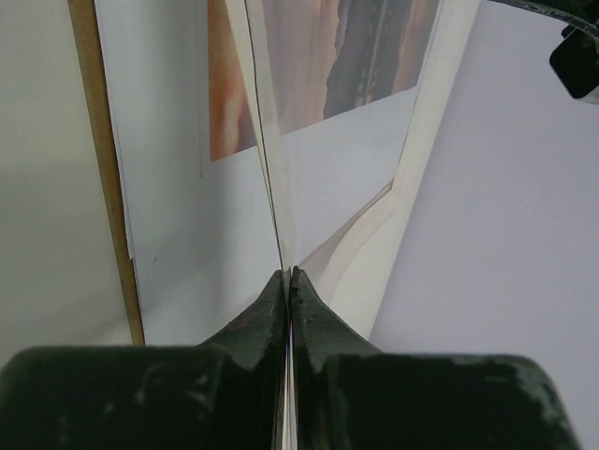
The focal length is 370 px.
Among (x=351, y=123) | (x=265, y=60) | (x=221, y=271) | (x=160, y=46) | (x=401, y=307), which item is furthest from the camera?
(x=401, y=307)

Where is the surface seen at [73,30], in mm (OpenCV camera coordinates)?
(-53, -46, 85)

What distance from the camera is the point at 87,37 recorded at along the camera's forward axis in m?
0.088

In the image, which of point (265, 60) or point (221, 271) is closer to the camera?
point (265, 60)

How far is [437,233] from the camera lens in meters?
0.631

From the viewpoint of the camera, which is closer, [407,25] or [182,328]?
[182,328]

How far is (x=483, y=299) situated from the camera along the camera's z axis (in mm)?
624

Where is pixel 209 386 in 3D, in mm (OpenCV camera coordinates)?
(-8, 14, 32)

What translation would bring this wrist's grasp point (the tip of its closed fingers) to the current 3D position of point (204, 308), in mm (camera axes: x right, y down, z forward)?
(-42, 19, 27)

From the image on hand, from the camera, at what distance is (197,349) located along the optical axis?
1.38 inches

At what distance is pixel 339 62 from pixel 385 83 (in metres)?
0.092

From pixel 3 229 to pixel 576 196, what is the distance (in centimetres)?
63.8

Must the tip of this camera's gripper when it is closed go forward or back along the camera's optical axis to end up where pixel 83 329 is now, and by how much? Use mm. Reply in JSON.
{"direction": "back", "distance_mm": 30}

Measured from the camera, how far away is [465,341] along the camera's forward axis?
66.1 centimetres

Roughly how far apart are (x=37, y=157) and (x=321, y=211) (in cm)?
19.3

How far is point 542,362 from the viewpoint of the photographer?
60.5 centimetres

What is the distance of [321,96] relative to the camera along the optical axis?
0.201 meters

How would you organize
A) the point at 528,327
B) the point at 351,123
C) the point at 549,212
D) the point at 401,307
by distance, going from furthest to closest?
the point at 401,307 > the point at 528,327 > the point at 549,212 > the point at 351,123

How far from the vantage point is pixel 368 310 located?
0.609 meters

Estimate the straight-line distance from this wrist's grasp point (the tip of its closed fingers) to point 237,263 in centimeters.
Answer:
4.7

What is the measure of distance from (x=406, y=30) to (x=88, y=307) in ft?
0.938

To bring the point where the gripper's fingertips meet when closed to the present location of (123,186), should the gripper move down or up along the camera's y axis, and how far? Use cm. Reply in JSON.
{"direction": "up", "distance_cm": 3.3}

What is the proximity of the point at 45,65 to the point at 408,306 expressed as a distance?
694 mm

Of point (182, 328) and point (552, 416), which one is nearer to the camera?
point (552, 416)

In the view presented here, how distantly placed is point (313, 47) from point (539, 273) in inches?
22.19

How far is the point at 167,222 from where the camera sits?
13.4cm

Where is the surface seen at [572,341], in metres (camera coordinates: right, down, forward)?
(0.433, 0.180, 0.574)
